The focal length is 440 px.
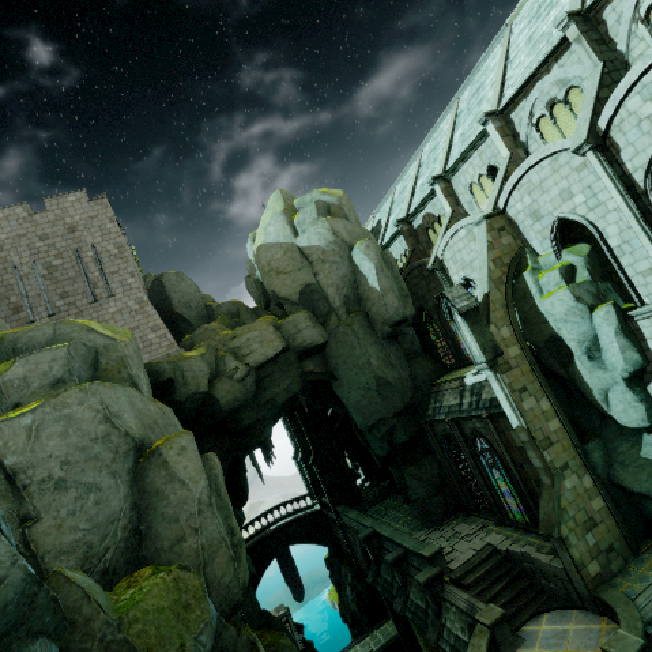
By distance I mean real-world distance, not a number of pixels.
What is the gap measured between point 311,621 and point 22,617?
56.1 metres

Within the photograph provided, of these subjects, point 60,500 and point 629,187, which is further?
point 629,187

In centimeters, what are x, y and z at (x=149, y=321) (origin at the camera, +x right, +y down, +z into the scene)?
(-1035, -37, 2618)

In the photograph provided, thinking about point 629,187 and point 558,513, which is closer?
point 629,187

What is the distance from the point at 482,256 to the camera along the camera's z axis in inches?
766

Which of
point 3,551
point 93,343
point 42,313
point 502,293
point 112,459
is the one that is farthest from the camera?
point 42,313

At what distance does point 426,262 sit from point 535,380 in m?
11.1

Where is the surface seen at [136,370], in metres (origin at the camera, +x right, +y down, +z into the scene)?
(-6.98, 1.57, 16.69)

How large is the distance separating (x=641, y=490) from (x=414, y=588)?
41.2 ft

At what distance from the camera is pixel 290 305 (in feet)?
93.8

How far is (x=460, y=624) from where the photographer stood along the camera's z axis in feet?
63.5

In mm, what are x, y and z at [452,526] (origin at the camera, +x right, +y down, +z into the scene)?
(7272, 11258, 25634)

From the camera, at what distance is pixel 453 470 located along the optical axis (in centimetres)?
2582

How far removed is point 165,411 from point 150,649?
824cm

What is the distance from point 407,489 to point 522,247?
18.1 meters

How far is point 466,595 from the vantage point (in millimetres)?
19500

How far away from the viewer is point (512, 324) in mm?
18402

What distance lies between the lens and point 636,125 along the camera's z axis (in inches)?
528

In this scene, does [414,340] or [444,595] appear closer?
[444,595]

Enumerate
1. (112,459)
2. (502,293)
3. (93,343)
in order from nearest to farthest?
(112,459), (93,343), (502,293)

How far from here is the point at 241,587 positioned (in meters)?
15.2

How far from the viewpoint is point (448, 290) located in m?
18.6

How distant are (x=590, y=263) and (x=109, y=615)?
19.1 meters
